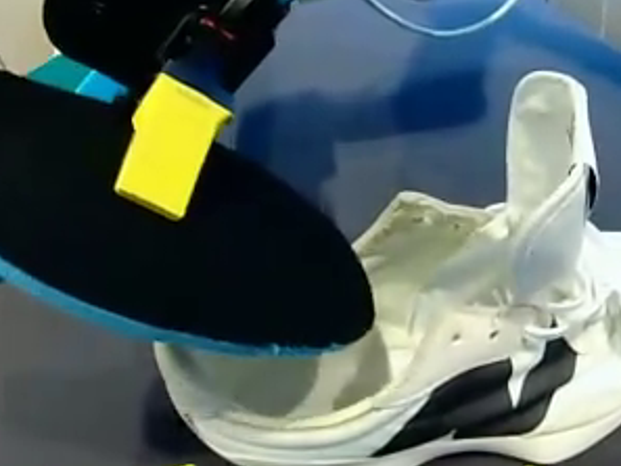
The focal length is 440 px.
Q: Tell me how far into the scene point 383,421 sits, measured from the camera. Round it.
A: Somewhere near 15 centimetres.
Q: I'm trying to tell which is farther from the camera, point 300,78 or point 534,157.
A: Point 300,78 lies farther out.
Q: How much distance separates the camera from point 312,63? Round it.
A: It's roughly 59 centimetres from the lens.
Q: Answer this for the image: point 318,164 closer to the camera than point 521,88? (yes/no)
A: no
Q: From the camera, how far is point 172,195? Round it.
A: 12 centimetres, roughly.
